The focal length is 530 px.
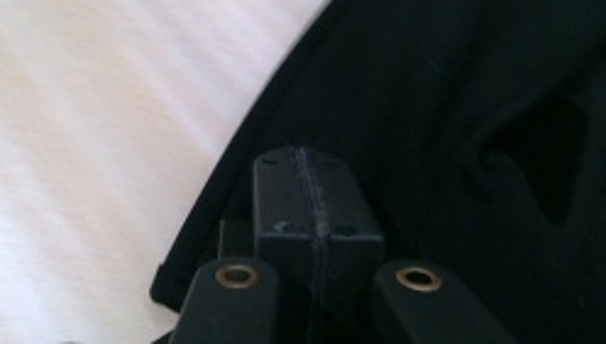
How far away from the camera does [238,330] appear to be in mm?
60

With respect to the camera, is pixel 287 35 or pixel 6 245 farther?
pixel 287 35

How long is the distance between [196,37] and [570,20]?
87mm

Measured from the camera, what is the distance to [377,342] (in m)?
0.08

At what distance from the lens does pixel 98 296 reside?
107 mm

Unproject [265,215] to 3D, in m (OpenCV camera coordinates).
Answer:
(-0.006, 0.007, 0.080)

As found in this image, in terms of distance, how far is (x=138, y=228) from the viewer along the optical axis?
4.42 inches

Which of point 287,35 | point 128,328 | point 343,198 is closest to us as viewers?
point 343,198

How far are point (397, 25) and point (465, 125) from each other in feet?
0.09

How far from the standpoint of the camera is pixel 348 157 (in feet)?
0.34

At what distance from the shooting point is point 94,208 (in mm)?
112

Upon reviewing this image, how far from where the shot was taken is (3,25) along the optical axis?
0.12m

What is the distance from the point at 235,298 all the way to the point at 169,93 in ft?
0.23

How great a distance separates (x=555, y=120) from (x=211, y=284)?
8.1 cm

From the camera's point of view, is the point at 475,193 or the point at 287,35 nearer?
the point at 475,193

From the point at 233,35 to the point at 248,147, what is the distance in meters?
0.04

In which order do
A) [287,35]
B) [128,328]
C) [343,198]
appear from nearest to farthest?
[343,198]
[128,328]
[287,35]

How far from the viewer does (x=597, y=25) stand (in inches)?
4.98

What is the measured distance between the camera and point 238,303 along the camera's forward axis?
65mm

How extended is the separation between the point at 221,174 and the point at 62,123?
4.0cm

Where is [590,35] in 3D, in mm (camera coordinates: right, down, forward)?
(64, -31, 125)

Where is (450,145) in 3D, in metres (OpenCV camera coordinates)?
(0.029, -0.005, 0.108)
